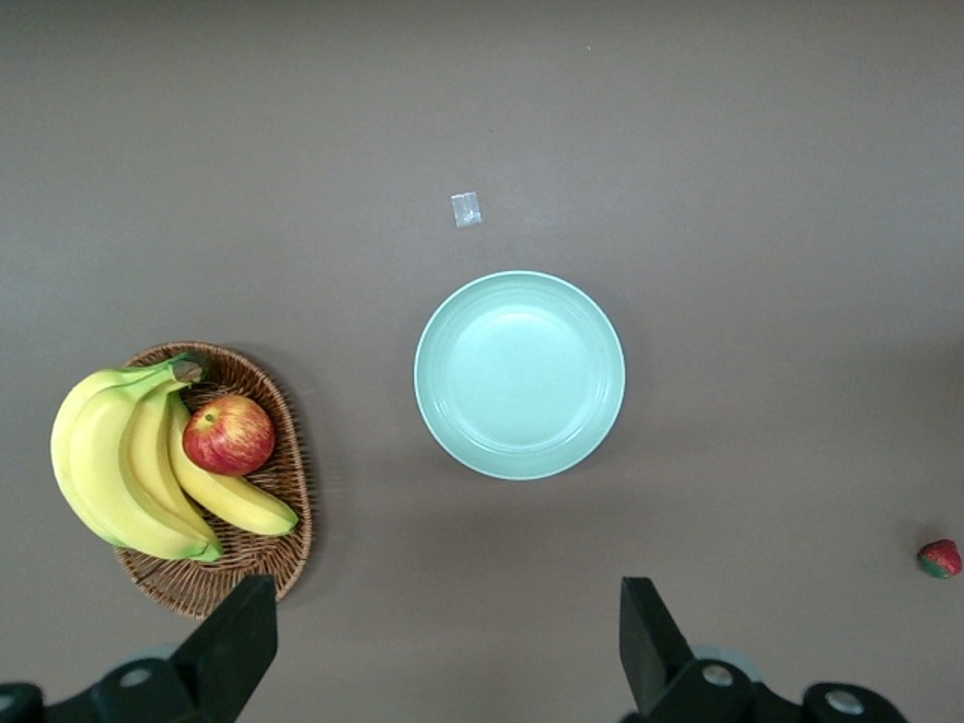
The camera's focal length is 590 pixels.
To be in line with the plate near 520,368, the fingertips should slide 4 centimeters right.
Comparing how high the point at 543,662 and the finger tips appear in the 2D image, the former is lower.
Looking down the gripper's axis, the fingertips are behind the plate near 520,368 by 41 centimeters.
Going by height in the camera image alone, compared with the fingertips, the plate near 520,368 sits higher.
